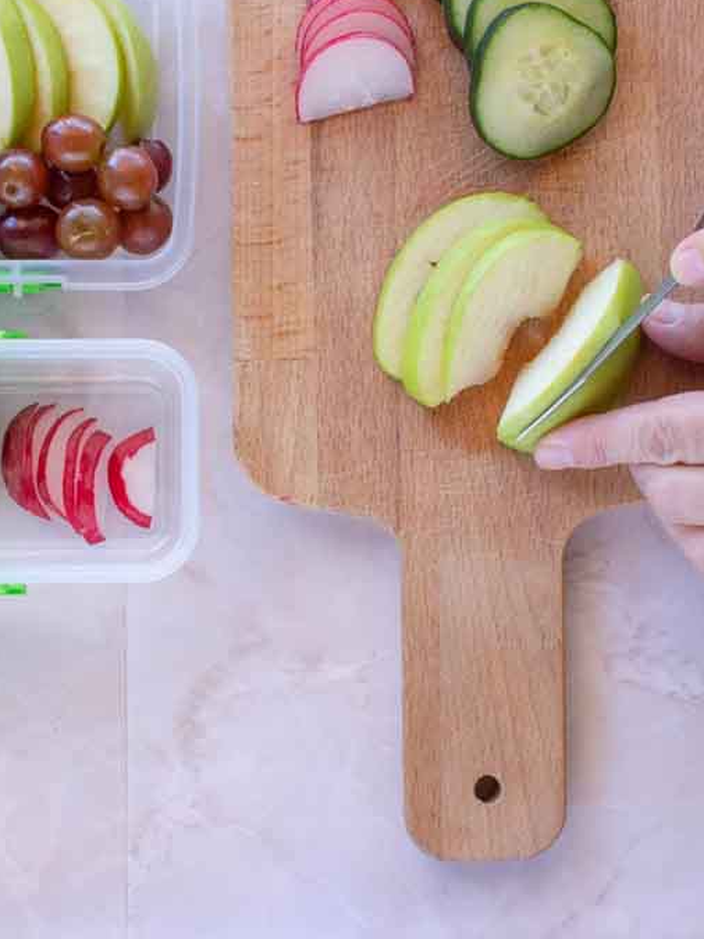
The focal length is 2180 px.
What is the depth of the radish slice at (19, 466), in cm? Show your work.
Opposite edges: (32, 404), (32, 515)
Physical span ≈ 3.7 cm
Span in the image = 515 - 404 = 111 px
Depth = focal length * physical span / span in the image = 2180 * 3.7 / 111 = 72.7 cm
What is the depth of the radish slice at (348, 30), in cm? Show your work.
Opposite edges: (300, 38), (411, 37)
Physical span ≈ 3.7 cm
Span in the image = sqrt((411 - 300)^2 + (38 - 37)^2) = 111 px
Depth = focal length * physical span / span in the image = 2180 * 3.7 / 111 = 72.7 cm
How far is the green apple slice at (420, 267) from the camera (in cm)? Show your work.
Opposite edges: (524, 196), (374, 360)
Physical span ≈ 7.3 cm
Span in the image = sqrt((524 - 374)^2 + (360 - 196)^2) = 222 px
Depth = focal length * physical span / span in the image = 2180 * 7.3 / 222 = 71.7 cm
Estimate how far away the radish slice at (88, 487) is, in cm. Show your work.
Opposite edges: (96, 429), (87, 542)
Physical span ≈ 3.9 cm
Span in the image = sqrt((96 - 87)^2 + (542 - 429)^2) = 113 px
Depth = focal length * physical span / span in the image = 2180 * 3.9 / 113 = 75.2 cm
